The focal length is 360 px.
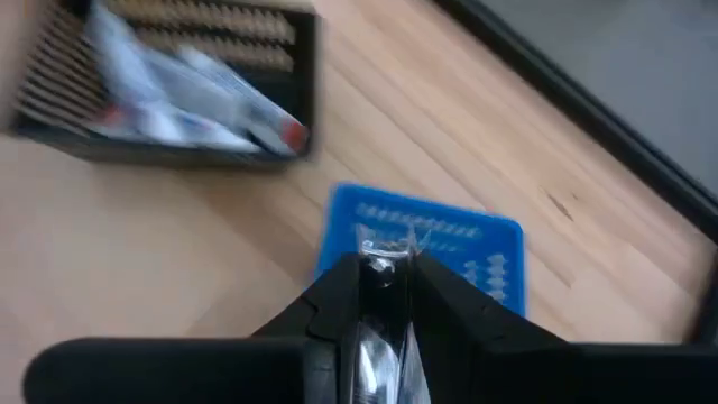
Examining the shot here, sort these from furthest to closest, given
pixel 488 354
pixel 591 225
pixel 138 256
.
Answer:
pixel 591 225 → pixel 138 256 → pixel 488 354

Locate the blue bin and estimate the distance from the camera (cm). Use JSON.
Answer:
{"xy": [477, 257], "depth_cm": 23.5}

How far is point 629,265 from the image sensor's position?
292mm

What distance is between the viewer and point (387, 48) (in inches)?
12.58

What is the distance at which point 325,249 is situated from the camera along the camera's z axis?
0.190 metres

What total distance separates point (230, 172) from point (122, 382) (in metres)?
0.228

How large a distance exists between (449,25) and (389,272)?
319mm

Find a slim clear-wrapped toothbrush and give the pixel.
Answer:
(383,336)

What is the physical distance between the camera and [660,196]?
0.324m

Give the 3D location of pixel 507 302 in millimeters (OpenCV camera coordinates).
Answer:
(86, 56, 206)

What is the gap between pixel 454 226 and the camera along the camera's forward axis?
0.220 m

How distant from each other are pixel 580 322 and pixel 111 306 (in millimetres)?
313

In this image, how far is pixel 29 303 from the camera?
0.203 metres

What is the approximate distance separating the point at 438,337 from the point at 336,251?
0.119 meters

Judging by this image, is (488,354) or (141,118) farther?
(141,118)

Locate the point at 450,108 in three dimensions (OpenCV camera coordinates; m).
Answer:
(0.080, -0.081, 0.311)

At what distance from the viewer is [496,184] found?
293 mm

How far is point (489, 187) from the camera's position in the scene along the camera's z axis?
291 millimetres

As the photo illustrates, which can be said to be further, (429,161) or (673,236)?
(673,236)
